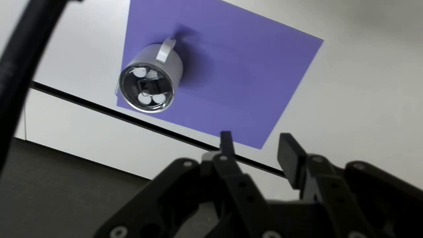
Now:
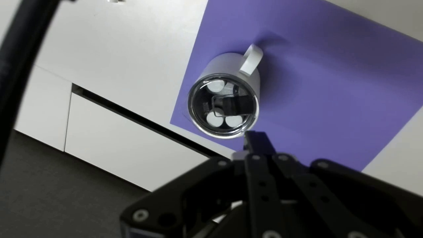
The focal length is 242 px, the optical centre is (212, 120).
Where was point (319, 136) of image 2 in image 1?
[236, 105]
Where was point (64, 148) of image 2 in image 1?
[25, 137]
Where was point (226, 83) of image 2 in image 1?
[149, 69]
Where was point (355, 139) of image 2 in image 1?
[263, 106]
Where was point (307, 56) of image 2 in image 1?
[216, 43]
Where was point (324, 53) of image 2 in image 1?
[227, 40]
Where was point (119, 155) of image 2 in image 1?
[77, 137]
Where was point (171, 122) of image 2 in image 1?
[117, 104]
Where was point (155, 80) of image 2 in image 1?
[97, 70]
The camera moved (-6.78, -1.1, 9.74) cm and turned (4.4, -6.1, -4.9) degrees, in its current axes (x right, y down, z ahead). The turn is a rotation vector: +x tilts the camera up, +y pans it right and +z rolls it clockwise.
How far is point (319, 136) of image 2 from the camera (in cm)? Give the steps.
Match in image 1: (236, 105)
Lens distortion: small
Corrected for the turn = (236, 105) rotated by (-4.4, 6.1, 4.9) degrees = (263, 127)
Shift in x = 263 - 319 = -56 px
Pixels from centre = 263 - 212 = 51 px
Depth = (focal length · move right - pixels from centre · move ahead) / shift = (242 · (-6.78) - 51 · 9.74) / (-56) = (-1640.76 - 496.74) / (-56) = -2137.5 / (-56) = 38.2 cm
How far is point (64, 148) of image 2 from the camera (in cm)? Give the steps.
Match in image 1: (25, 137)
Lens distortion: small
Corrected for the turn = (25, 137) rotated by (-4.4, 6.1, 4.9) degrees = (61, 140)
Shift in y = 140 - 148 = -8 px, too small to triangulate
Estimated depth ≈ 51.2 cm
